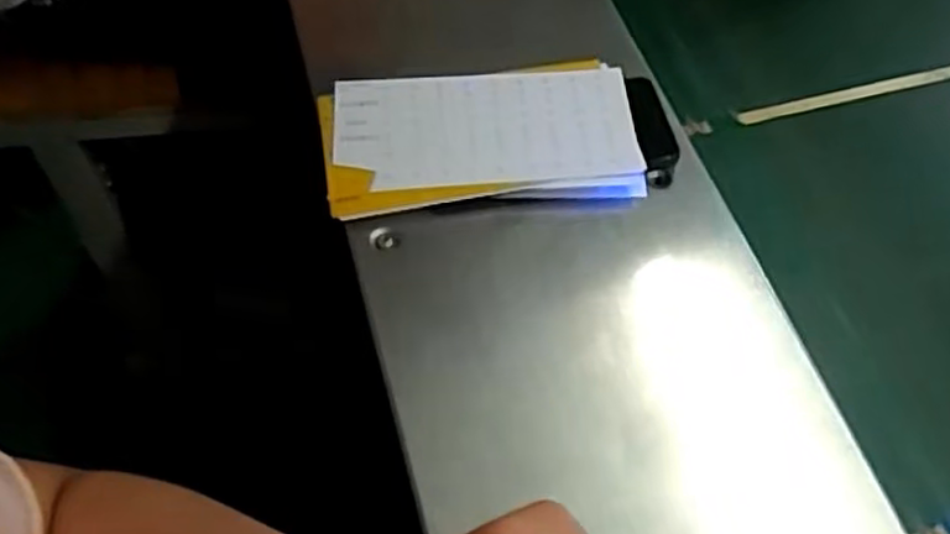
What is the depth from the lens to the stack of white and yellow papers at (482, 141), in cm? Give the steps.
Edge pixels: (325, 155), (635, 128)
True span parallel to the image plane: about 20.8 cm
Apparent span = sqrt((635 - 325)^2 + (155 - 128)^2) = 311 px
Focal length: about 860 px
Distance from the camera = focal length * true span / apparent span = 860 * 20.8 / 311 = 57.5 cm
